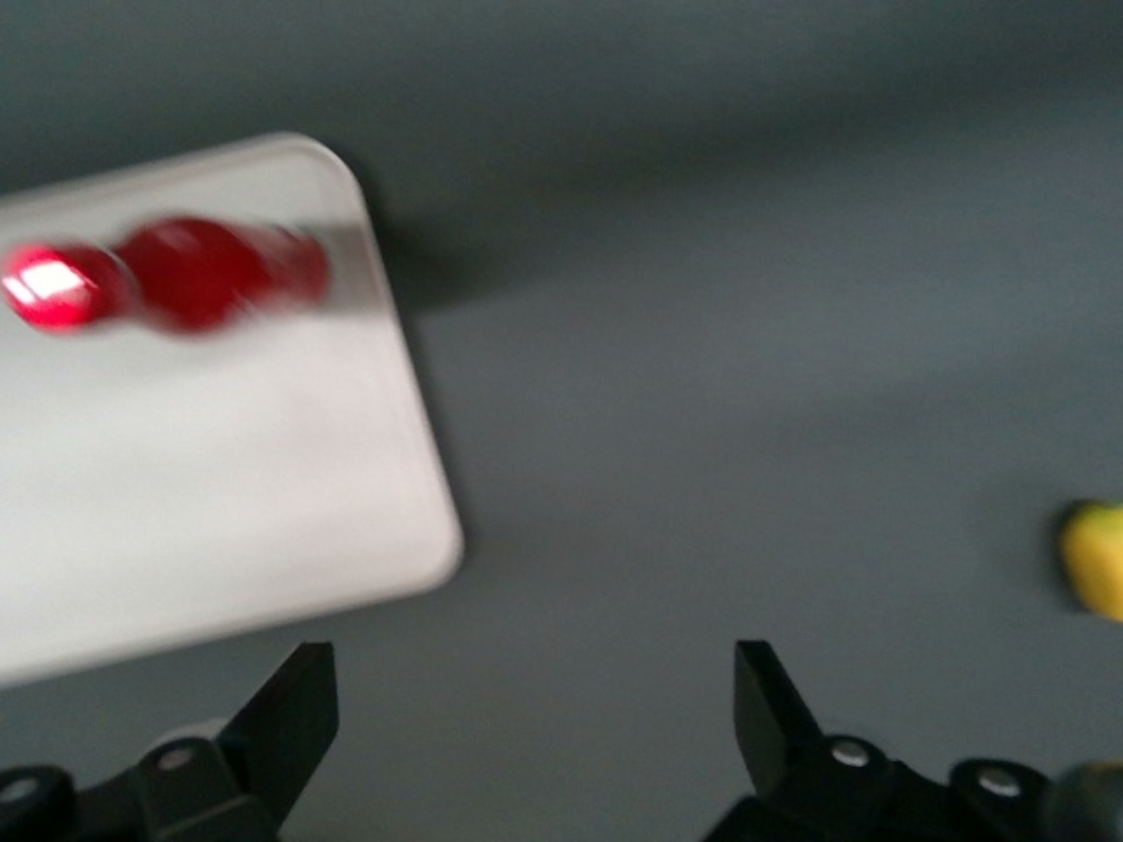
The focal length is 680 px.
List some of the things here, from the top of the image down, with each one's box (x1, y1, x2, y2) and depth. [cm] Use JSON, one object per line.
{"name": "white tray", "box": [0, 135, 461, 684], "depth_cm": 40.1}
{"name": "red bottle", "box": [0, 218, 330, 333], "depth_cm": 23.8}

